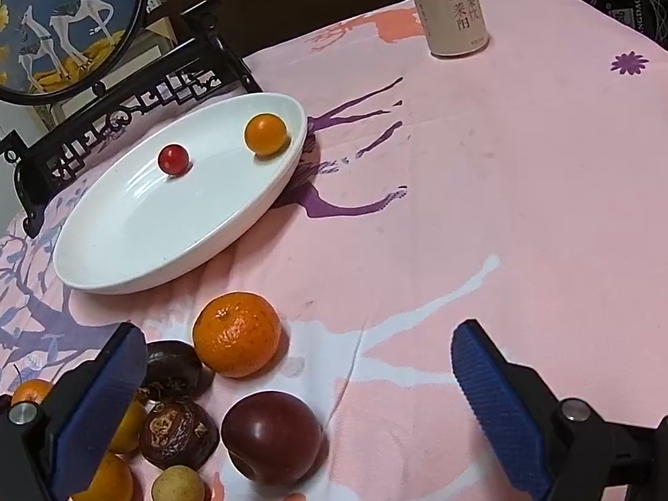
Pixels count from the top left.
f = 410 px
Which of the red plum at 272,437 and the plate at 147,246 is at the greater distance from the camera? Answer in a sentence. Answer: Comparing how far the red plum at 272,437 and the plate at 147,246 are from the camera, the farther is the plate.
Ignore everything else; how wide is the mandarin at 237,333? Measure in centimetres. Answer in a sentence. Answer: Measured across, the mandarin at 237,333 comes to 4 centimetres.
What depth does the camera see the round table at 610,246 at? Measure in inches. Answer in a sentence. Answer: Relative to the camera, the round table at 610,246 sits at a depth of 6 inches.
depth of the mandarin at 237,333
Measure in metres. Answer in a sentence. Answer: Looking through the camera, the mandarin at 237,333 is about 0.19 metres away.
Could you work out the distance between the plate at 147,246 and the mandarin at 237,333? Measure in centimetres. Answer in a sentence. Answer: Going straight from the plate at 147,246 to the mandarin at 237,333 covers 17 centimetres.
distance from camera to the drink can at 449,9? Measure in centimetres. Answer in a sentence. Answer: The drink can at 449,9 sits 33 centimetres from the camera.
